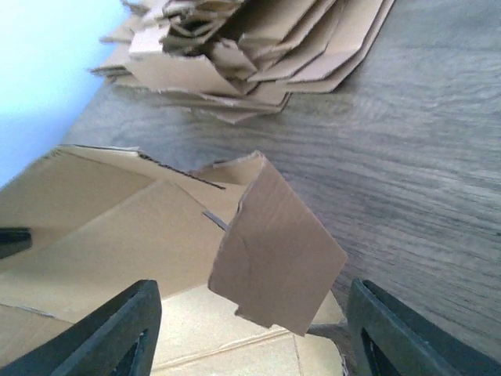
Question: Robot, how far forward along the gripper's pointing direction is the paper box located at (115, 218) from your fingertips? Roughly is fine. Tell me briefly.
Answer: Looks like 6 cm.

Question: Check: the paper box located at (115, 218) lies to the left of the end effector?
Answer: yes

